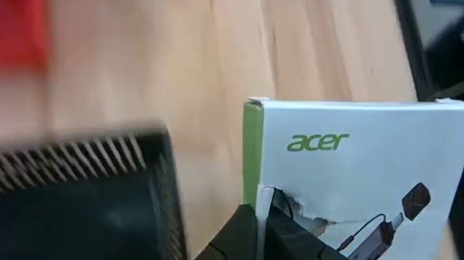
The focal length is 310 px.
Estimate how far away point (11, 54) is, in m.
0.212
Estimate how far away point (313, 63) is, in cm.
26.9
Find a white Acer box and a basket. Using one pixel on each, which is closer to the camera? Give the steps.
White Acer box: pixel (363, 161), depth ≈ 9.9 cm
Basket: pixel (52, 213), depth ≈ 20.6 cm
Depths: 9.9 < 20.6
Answer: white Acer box
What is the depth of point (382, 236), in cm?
11.2
